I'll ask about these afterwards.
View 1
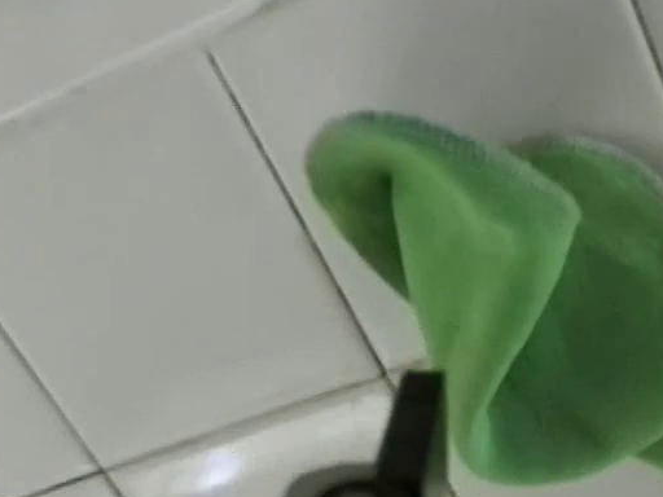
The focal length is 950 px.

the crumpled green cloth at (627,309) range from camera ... 230 millimeters
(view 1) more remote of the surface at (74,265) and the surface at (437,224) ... the surface at (74,265)
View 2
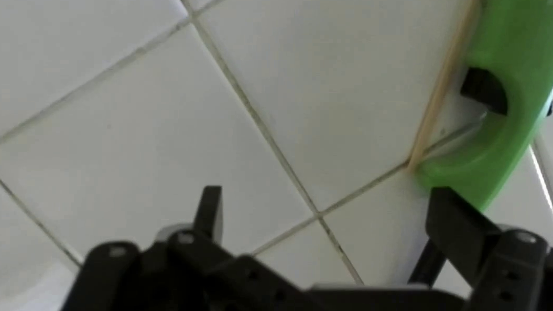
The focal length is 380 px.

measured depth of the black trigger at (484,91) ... 177 millimeters
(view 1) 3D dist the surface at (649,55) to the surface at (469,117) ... 51 millimeters
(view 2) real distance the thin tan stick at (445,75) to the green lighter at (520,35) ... 32 millimeters
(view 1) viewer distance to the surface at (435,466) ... 131 millimeters
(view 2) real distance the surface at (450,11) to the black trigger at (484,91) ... 39 millimeters
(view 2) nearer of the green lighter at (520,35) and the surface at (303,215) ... the green lighter at (520,35)
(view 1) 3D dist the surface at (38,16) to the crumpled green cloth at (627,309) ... 179 millimeters
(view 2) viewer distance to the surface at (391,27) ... 172 millimeters
